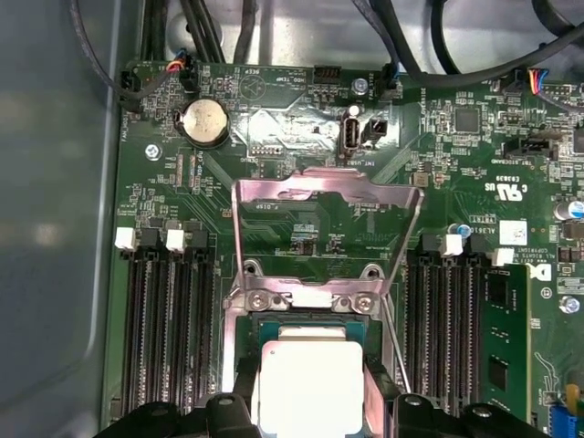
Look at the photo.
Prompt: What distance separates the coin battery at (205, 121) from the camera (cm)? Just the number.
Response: 16.2

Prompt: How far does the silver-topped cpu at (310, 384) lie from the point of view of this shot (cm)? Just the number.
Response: 14.5

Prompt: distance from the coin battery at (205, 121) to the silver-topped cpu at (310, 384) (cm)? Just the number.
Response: 12.1

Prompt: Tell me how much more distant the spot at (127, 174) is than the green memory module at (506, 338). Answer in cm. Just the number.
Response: 2.2

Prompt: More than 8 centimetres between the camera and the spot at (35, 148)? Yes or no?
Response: yes

